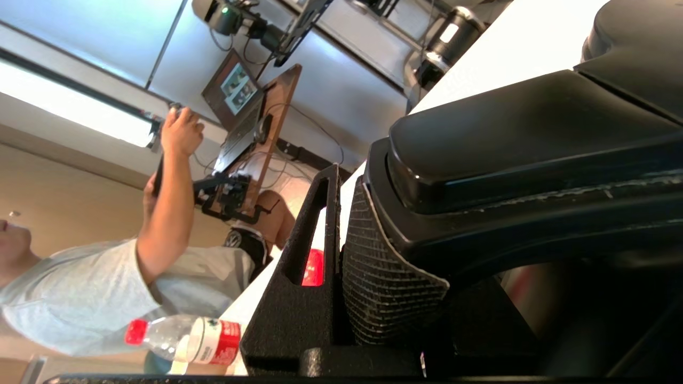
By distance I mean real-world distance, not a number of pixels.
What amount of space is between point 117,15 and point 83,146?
79.15 inches

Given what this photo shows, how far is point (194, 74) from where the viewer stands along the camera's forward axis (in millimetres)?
1498

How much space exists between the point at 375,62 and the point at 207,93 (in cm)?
79.8

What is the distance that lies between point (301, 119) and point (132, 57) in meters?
0.770

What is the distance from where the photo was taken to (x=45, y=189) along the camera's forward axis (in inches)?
91.96

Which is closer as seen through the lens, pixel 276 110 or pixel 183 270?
pixel 183 270

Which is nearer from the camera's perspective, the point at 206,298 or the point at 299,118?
the point at 206,298

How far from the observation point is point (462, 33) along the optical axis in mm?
1037

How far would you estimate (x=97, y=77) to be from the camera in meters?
1.486

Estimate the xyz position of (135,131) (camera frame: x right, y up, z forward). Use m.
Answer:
(-2.154, 0.676, 3.595)

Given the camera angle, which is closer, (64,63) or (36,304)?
(36,304)

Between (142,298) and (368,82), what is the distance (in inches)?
53.98

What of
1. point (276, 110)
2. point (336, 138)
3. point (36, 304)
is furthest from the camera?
point (336, 138)

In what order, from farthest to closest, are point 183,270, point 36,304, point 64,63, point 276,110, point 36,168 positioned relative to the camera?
point 36,168, point 64,63, point 276,110, point 183,270, point 36,304

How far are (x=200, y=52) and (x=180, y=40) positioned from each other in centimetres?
8.2

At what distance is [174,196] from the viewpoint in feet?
2.548

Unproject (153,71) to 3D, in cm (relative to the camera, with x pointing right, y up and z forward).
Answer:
(-80.3, 53.3, 147.3)

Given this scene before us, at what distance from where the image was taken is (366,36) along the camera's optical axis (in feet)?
5.183

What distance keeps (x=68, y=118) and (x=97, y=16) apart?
7.206ft

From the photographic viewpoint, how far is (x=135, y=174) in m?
2.950

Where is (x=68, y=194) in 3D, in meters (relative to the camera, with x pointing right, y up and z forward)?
(-1.920, 0.008, 2.415)

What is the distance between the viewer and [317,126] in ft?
5.993

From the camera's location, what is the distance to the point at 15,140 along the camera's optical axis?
97.18 inches
